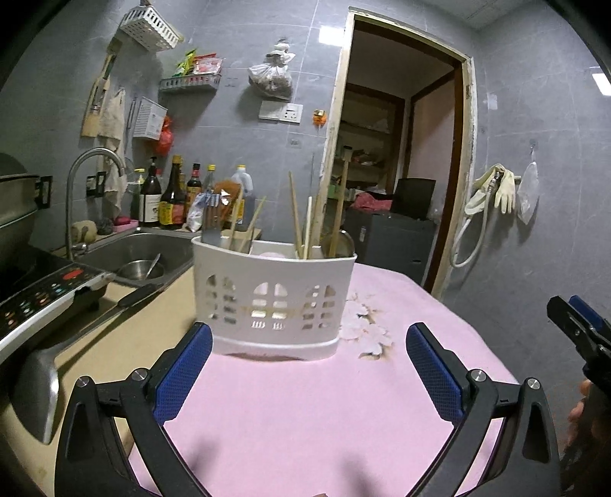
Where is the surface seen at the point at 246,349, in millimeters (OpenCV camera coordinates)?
(-70, 105, 248)

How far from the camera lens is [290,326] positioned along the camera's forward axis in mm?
251

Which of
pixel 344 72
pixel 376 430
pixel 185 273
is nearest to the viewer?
pixel 376 430

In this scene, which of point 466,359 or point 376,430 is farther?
point 466,359

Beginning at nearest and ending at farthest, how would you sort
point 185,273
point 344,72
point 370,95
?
1. point 185,273
2. point 344,72
3. point 370,95

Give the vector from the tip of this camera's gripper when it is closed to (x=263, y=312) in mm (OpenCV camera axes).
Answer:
(-46, 24, 111)

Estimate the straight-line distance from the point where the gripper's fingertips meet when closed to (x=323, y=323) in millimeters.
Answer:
141

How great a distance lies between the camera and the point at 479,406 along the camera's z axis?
4.7cm

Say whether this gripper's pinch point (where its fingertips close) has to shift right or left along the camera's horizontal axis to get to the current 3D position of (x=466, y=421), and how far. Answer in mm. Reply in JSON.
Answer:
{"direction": "right", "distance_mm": 47}

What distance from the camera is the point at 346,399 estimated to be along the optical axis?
0.211 m

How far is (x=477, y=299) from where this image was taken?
925 millimetres

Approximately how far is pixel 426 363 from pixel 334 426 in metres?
0.145

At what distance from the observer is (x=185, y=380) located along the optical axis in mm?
78

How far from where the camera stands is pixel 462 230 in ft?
2.938

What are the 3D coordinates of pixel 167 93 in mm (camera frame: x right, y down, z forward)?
(-618, -726, 703)

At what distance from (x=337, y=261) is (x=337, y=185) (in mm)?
1997

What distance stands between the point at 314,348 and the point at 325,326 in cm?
3.0

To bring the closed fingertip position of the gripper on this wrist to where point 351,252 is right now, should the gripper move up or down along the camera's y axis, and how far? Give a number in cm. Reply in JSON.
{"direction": "up", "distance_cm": 4.1}

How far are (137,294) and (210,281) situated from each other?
0.153m

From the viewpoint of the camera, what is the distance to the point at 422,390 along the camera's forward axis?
22.6 centimetres

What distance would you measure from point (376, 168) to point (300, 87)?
154.1 centimetres

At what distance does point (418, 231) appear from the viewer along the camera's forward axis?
1394 mm

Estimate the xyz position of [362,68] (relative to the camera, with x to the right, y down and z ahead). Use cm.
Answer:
(54.8, -186.6, 170.2)

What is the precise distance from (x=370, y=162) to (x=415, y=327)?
7.625 ft

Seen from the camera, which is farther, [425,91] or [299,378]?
[425,91]

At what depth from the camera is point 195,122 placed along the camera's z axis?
31.86 inches

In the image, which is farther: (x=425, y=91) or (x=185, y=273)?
(x=425, y=91)
